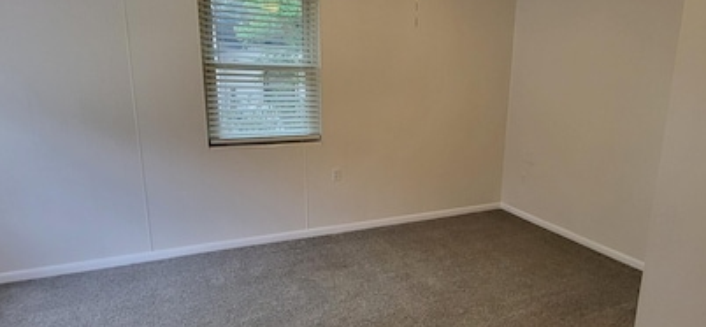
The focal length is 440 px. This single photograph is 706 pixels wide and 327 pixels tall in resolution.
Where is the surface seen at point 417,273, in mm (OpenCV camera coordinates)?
(479, 789, 3119)

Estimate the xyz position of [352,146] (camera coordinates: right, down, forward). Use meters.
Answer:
(0.03, -0.14, 3.91)

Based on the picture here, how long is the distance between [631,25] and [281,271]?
3112 millimetres

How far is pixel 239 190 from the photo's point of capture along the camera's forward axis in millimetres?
3649

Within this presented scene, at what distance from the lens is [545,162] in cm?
396

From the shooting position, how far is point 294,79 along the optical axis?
12.0 feet

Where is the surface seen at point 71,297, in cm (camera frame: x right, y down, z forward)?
(-168, 83, 300)

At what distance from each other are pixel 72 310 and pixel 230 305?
34.8 inches

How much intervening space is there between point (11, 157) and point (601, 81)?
13.5 ft

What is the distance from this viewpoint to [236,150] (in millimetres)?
3584

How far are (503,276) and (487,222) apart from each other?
1.24 m

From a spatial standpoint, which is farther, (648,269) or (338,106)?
(338,106)

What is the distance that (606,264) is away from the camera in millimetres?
3129

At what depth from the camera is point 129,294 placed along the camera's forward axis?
300cm

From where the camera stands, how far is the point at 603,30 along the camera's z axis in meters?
3.27

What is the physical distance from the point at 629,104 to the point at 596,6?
33.2 inches

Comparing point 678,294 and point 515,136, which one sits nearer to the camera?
point 678,294

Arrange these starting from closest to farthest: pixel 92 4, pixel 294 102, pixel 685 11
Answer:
pixel 685 11
pixel 92 4
pixel 294 102

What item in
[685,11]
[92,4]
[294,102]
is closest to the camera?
[685,11]

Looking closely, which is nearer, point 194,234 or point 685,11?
point 685,11

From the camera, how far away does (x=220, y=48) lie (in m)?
3.44

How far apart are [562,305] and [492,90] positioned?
237 cm

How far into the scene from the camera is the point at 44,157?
319 centimetres
